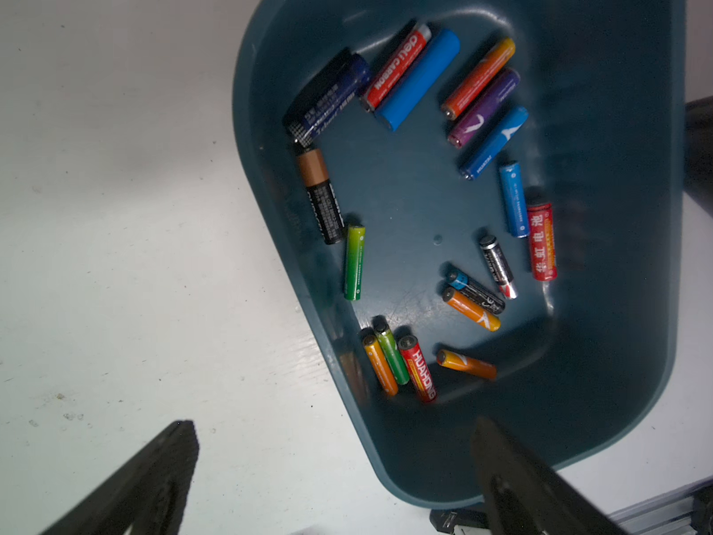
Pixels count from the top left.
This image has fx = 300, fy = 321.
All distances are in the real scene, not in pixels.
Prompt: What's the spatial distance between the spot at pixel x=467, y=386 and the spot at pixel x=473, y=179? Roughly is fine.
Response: roughly 13 centimeters

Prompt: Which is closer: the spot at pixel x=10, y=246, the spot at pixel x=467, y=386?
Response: the spot at pixel x=10, y=246

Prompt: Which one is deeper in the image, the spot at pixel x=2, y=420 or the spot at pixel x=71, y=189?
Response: the spot at pixel x=2, y=420

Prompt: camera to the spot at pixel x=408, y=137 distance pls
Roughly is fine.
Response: roughly 17 centimeters

